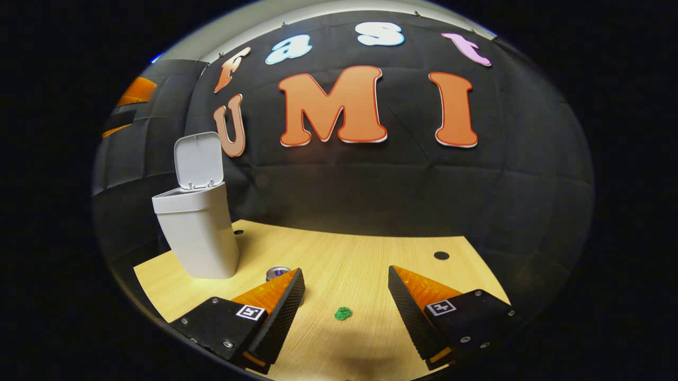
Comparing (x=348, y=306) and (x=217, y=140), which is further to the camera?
(x=217, y=140)

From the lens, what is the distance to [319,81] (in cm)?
42.8

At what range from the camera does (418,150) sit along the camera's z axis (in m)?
0.440

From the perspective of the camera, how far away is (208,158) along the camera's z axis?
0.411 metres

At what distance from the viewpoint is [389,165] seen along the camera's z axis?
483mm

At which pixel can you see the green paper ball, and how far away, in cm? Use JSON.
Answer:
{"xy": [342, 313], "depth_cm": 26.3}

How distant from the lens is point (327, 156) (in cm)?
52.3

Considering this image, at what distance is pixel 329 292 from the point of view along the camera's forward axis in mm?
336

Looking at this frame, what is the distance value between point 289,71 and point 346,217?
66.5 centimetres

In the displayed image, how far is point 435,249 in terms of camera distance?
46.8cm

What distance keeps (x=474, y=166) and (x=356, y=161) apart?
389mm

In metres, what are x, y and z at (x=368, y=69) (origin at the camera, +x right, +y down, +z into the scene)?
(0.090, -0.435, 0.375)

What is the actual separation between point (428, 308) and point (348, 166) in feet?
1.596

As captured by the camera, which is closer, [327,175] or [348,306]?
[348,306]

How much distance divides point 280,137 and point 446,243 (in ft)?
2.376

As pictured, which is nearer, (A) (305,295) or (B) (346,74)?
(A) (305,295)

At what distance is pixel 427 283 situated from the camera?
97 mm

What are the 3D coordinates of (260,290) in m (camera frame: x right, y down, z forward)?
(-0.057, 0.079, 0.096)
